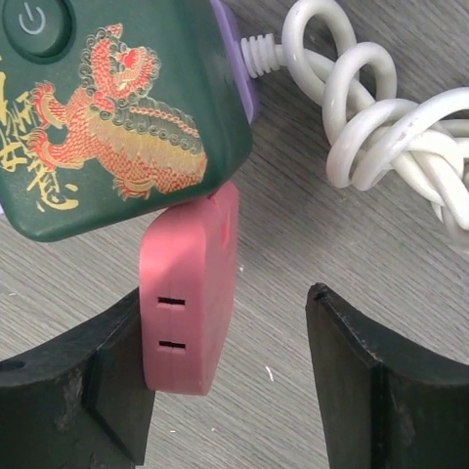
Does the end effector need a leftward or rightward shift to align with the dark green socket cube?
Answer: left
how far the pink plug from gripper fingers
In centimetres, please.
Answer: 5.3
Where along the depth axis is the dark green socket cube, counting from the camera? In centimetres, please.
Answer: 8.7
